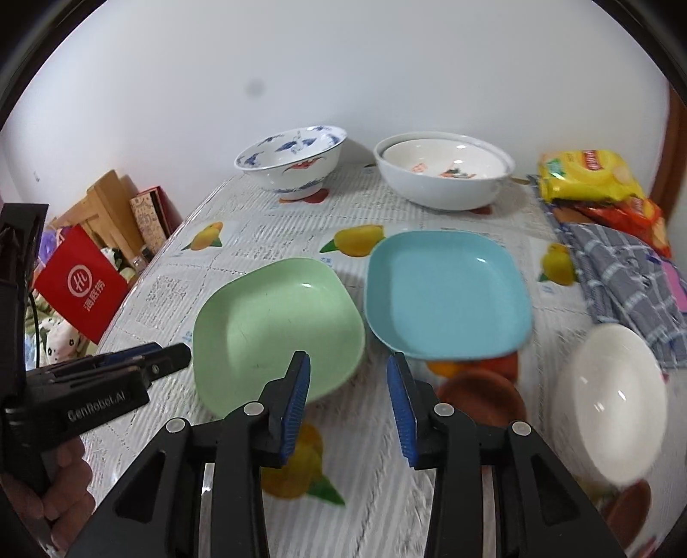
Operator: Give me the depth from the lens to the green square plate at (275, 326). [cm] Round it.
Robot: Around 23cm.
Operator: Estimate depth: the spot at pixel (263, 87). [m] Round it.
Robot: About 0.36m from the camera.
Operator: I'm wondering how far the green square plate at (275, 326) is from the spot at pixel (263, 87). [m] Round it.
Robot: Estimated: 0.44m.
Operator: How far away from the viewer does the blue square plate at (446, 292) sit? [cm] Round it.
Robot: 23cm from the camera.
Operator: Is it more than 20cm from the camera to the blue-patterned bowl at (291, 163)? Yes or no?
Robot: Yes.
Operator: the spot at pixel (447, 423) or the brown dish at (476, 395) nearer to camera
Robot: The spot at pixel (447, 423), I think.
